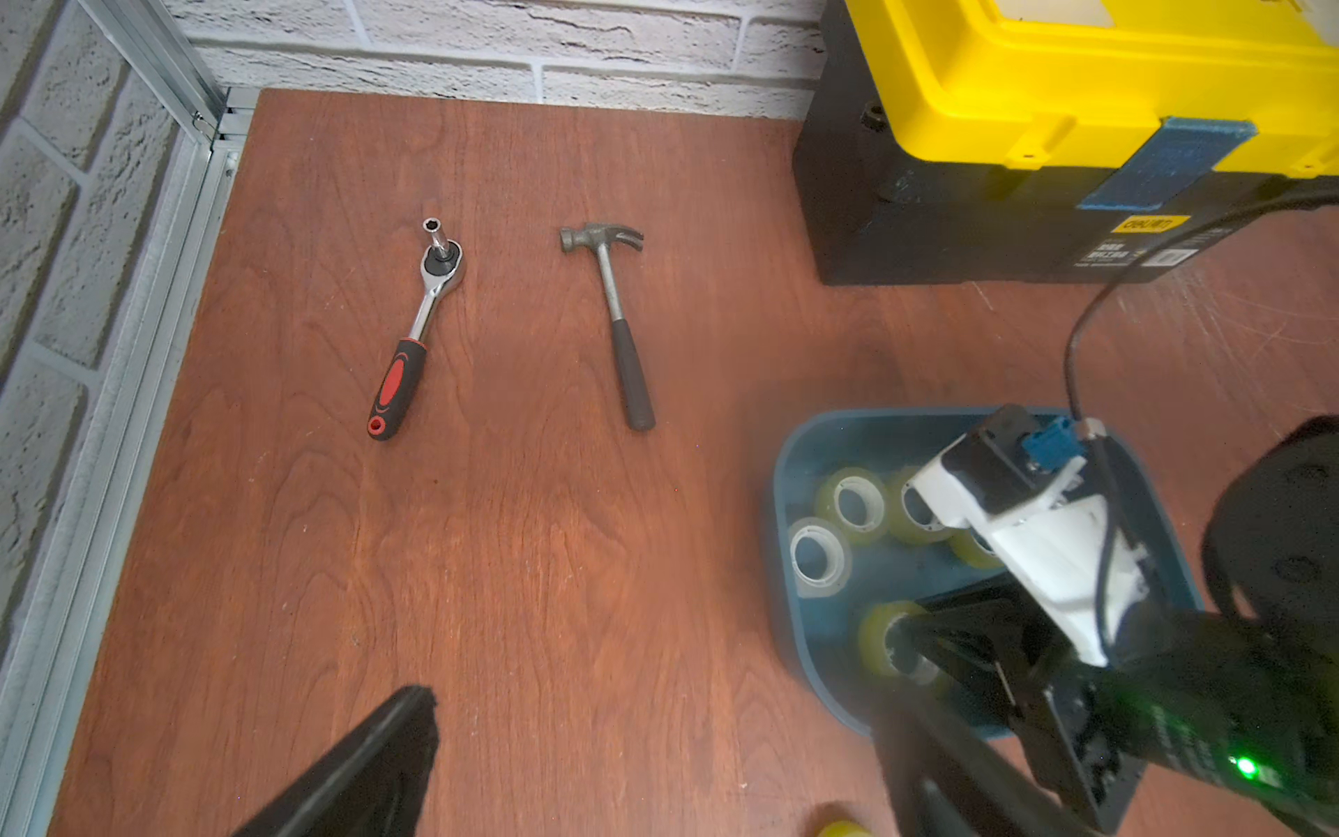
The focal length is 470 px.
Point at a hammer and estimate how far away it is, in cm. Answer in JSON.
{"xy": [593, 236], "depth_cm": 37.7}
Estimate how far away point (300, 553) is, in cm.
28.8
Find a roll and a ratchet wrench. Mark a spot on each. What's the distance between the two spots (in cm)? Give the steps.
Roll: at (820, 577), depth ~ 30.2 cm
Ratchet wrench: at (443, 257), depth ~ 35.3 cm
Gap across the image ~ 33.9 cm
Depth gap = 35.3 - 30.2 = 5.1 cm
Distance = sqrt(gap across the image**2 + depth gap**2) = sqrt(33.9**2 + 5.1**2) = 34.3 cm
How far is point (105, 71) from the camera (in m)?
0.360
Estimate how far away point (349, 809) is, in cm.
6.8
